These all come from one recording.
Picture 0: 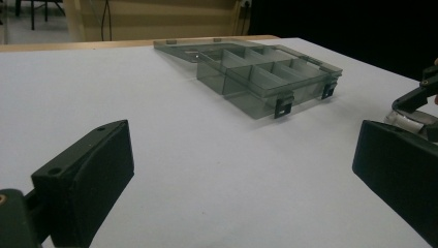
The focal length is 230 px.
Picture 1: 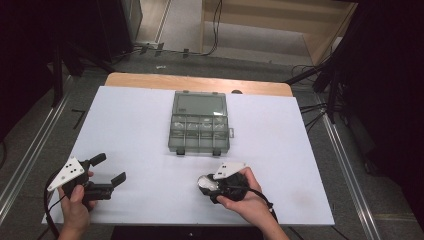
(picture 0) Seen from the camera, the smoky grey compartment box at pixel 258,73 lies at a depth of 30.0 centimetres.
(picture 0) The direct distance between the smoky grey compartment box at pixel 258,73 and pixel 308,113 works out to 8.7 centimetres.
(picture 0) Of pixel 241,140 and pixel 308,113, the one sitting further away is pixel 308,113.
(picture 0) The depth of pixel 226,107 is 28.4 centimetres.
